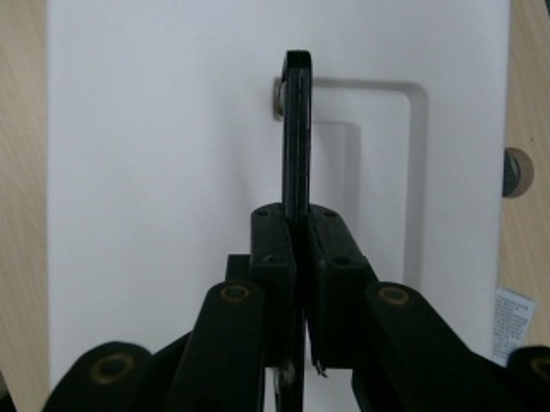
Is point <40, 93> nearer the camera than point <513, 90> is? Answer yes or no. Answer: yes
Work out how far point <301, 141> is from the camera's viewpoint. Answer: Depth: 0.097 m.
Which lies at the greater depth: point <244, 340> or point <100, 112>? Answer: Farther: point <100, 112>
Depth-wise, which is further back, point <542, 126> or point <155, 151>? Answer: My answer is point <542, 126>.
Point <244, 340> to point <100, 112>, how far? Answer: Close to 0.114 m.
